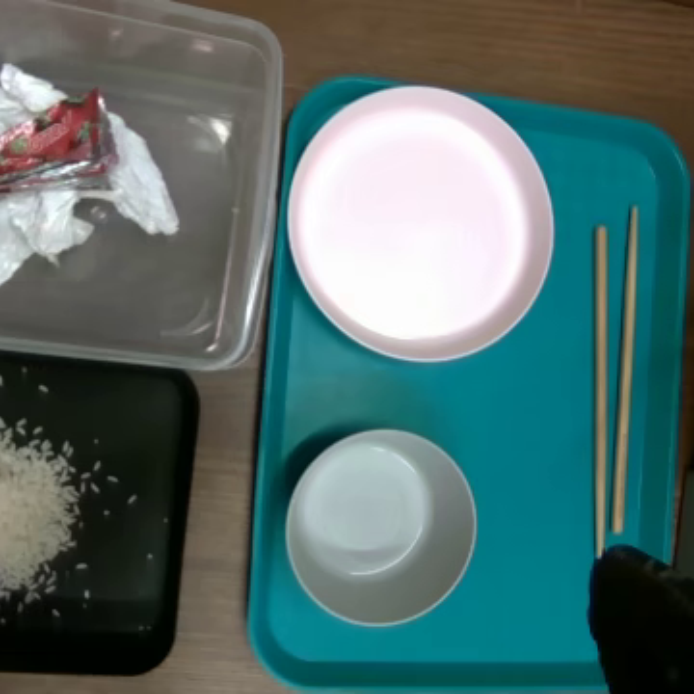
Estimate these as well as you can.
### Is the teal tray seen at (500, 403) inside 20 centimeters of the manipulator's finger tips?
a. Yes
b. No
b

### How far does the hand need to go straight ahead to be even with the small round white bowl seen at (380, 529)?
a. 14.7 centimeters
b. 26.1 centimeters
b

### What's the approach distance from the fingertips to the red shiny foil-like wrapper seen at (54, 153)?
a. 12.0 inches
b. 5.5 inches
a

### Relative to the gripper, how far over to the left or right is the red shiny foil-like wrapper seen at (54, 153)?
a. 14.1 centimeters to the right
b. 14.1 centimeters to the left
b

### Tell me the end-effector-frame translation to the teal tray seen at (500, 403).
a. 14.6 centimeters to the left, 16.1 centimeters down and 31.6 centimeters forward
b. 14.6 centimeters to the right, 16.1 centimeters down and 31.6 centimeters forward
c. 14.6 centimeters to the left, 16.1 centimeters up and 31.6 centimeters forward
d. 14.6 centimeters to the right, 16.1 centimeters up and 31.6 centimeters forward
b

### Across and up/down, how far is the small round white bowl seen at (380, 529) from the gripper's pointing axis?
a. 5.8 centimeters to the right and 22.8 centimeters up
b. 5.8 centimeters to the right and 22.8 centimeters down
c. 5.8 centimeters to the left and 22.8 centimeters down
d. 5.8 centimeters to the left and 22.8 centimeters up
b

